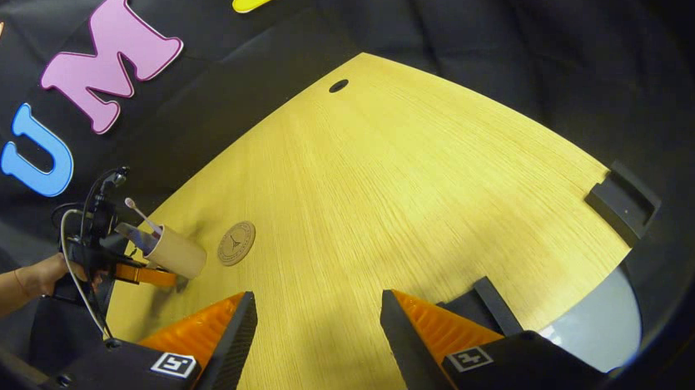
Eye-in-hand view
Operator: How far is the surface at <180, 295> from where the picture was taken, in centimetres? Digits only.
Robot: 40.1
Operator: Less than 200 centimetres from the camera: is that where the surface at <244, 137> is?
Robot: Yep
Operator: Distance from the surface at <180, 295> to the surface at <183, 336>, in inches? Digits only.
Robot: 16.7
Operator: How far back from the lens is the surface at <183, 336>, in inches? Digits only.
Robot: 3.4
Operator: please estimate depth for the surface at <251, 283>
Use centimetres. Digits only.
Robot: 33.4
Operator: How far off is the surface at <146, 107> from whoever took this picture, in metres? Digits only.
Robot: 0.522
